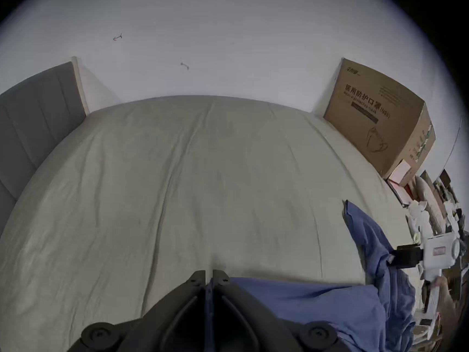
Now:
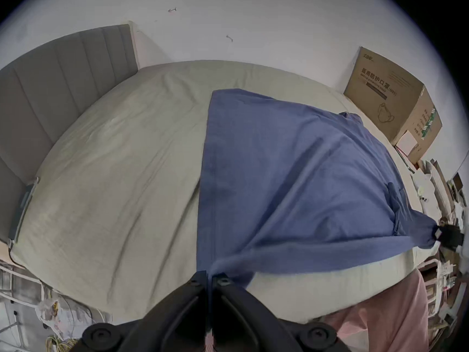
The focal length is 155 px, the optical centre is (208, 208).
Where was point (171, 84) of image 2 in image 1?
[90, 163]
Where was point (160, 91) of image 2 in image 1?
[74, 182]
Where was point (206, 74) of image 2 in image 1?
[141, 130]
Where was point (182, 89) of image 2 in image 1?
[95, 180]
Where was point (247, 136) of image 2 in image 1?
hidden
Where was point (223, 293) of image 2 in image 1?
on the gripper
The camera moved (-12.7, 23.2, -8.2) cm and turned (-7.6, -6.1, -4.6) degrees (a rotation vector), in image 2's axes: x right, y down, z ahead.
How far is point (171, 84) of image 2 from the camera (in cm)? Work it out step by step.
In image 1: (90, 163)
Lens distortion: too large to triangulate
Depth by eye: about 39.6 cm
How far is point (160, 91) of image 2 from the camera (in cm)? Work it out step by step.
In image 1: (74, 182)
Lens distortion: too large to triangulate
Depth by eye: about 36.6 cm
